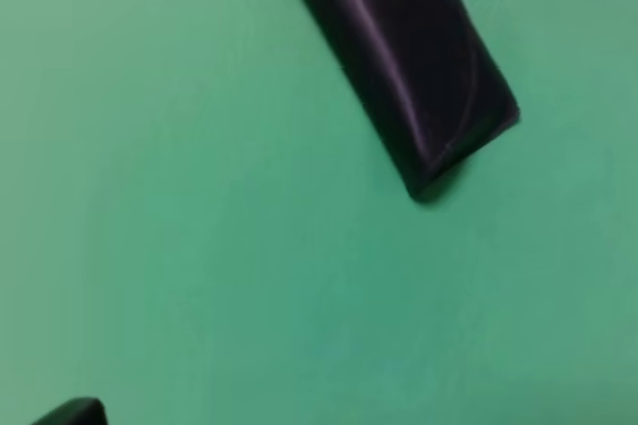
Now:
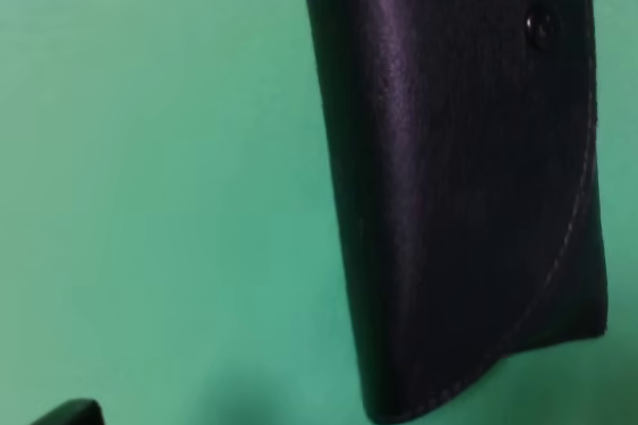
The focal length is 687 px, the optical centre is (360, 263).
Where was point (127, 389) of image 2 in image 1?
[302, 235]
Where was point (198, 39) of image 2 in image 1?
[281, 32]
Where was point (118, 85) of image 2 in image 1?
[248, 69]
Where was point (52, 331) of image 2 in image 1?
[252, 214]
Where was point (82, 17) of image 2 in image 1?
[219, 40]
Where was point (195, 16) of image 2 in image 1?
[276, 21]
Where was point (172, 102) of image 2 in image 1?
[278, 68]
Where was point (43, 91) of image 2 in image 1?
[211, 84]
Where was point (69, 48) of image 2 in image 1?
[218, 58]
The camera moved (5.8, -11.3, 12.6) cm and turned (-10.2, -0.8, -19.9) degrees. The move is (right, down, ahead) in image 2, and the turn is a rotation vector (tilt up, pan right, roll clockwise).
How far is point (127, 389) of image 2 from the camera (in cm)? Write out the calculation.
In image 1: (302, 235)
Lens distortion: small
Without the rotation = (302, 235) rotated by (10.2, 0.8, 19.9) degrees = (345, 96)
Disparity in y = 96 - 389 = -293 px
Pixels from centre = 96 - 263 = -167 px
Depth = (focal length · move down - pixels from centre · move ahead) / disparity = (687 · (-11.3) - (-167) · 12.6) / (-293) = (-7763.1 - (-2104.2)) / (-293) = -5658.9 / (-293) = 19.3 cm
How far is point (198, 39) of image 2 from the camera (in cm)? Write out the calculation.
In image 1: (281, 32)
Lens distortion: small
Without the rotation = (281, 32) rotated by (10.2, 0.8, 19.9) degrees = (397, -125)
Disparity in x = 397 - 198 = 199 px
Pixels from centre = 397 - 360 = 37 px
Depth = (focal length · move right - pixels from centre · move ahead) / disparity = (687 · 5.8 - 37 · 12.6) / 199 = (3984.6 - 466.2) / 199 = 3518.4 / 199 = 17.7 cm
